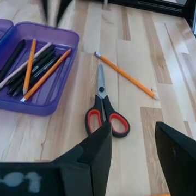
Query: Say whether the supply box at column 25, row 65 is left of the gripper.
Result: Yes
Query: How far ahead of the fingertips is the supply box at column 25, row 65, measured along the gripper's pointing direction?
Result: 255 mm
